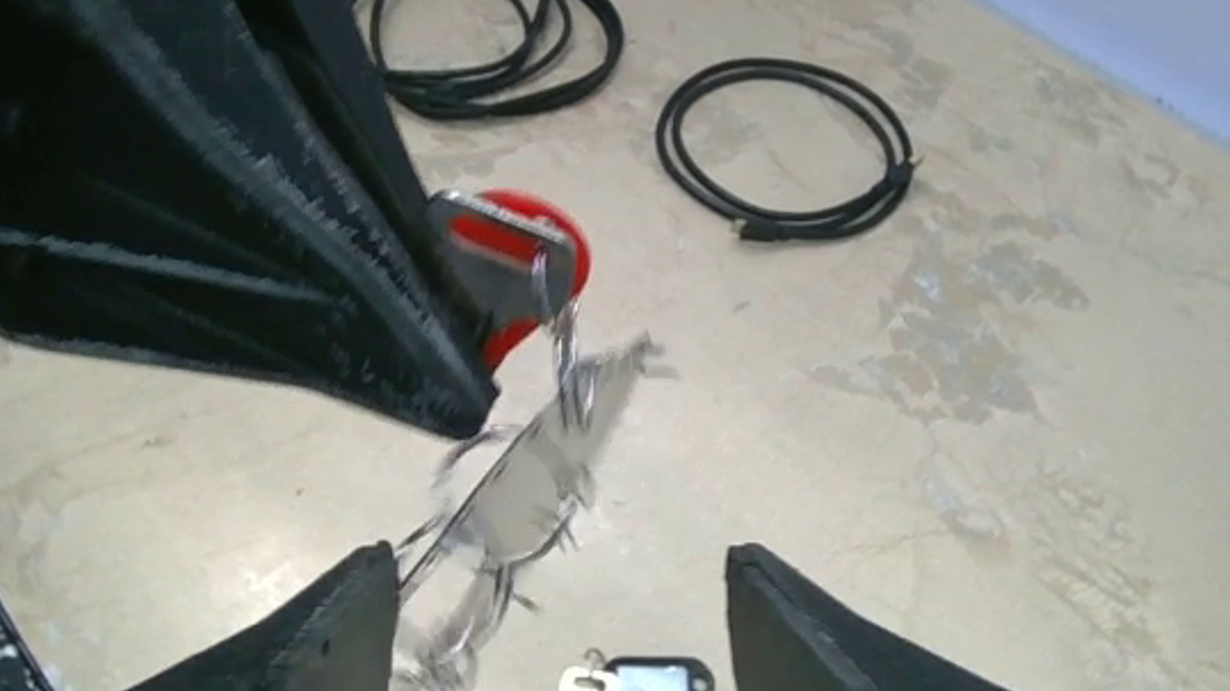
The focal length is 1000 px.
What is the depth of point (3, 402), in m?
0.486
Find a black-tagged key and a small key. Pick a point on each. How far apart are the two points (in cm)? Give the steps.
Black-tagged key: at (667, 683), depth: about 41.8 cm
Small key: at (587, 687), depth: about 41.8 cm
Difference in the image plane: about 3.4 cm
Depth difference = 41.8 - 41.8 = 0.0 cm
Distance = sqrt(difference in the image plane^2 + depth difference^2) = sqrt(3.4^2 + 0.0^2) = 3.4 cm
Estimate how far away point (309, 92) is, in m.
0.133
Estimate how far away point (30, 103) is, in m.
0.124
